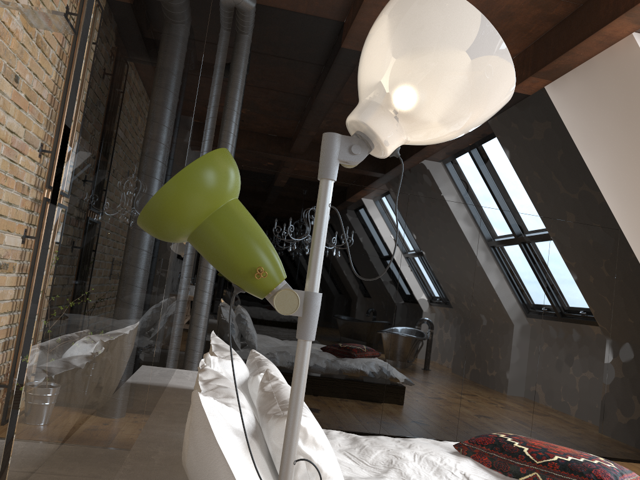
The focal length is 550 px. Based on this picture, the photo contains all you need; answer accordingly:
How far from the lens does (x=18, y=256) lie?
341 cm

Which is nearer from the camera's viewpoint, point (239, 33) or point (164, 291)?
point (164, 291)

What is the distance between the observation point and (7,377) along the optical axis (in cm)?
353

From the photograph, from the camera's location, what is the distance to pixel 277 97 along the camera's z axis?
455 centimetres

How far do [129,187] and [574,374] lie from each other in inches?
184

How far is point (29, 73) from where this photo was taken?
3.16 m

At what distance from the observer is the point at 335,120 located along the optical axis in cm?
461

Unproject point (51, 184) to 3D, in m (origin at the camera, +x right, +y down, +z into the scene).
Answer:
(-1.72, -0.36, 3.56)

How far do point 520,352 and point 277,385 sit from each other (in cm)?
345

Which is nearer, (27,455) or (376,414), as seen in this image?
(27,455)

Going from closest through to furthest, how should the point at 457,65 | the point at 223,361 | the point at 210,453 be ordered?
the point at 457,65
the point at 210,453
the point at 223,361

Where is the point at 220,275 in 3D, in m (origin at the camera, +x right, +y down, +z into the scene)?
(-0.79, 0.28, 4.37)

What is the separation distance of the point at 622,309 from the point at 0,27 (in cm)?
507

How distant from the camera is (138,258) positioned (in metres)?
1.36

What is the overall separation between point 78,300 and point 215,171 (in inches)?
11.9

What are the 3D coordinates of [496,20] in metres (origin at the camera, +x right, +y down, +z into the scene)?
(1.38, -1.71, 4.32)

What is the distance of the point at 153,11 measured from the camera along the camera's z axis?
1.09m

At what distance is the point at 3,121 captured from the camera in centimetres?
291

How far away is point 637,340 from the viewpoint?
4.93 m

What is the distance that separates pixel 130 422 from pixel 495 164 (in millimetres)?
3975

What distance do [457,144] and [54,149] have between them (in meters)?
3.14

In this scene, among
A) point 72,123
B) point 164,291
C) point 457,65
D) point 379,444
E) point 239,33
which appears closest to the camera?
point 72,123

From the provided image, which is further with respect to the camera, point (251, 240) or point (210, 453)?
point (210, 453)
